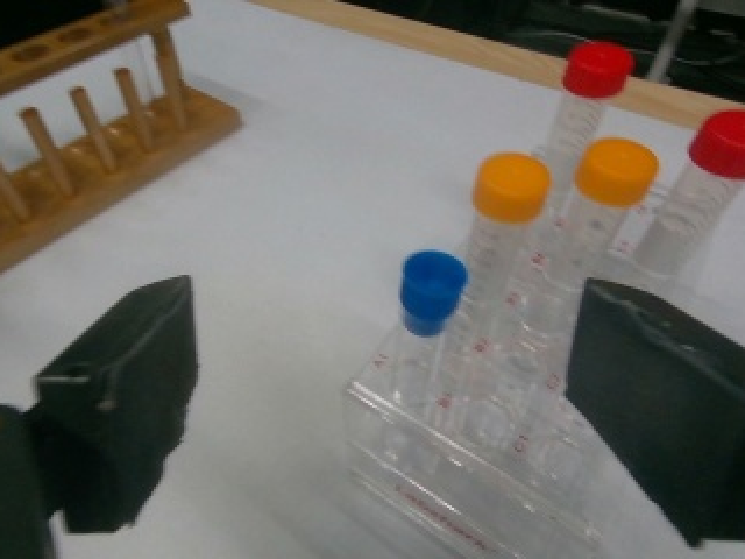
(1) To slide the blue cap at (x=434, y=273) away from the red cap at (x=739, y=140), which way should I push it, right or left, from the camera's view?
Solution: left
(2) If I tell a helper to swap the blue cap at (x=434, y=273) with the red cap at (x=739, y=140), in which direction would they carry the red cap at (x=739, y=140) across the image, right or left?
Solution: left
